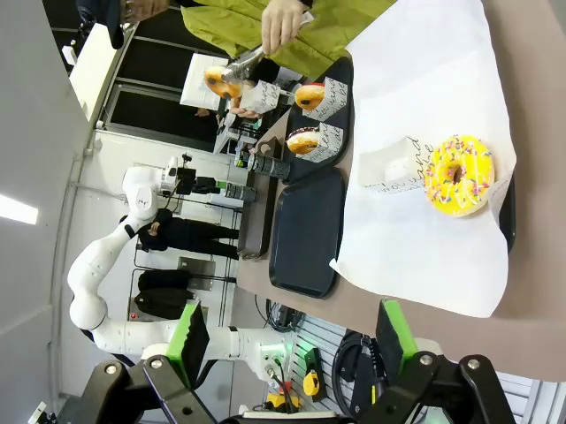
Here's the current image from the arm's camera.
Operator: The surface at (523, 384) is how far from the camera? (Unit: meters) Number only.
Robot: 0.28
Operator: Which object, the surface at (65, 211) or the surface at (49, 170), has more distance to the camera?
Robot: surface at (65, 211)
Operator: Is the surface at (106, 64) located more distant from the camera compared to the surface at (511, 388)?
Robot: yep
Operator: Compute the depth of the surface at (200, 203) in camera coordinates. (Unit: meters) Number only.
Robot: 4.00
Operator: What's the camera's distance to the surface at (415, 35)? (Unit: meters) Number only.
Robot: 0.37
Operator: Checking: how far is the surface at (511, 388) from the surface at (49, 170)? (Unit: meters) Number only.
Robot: 3.39
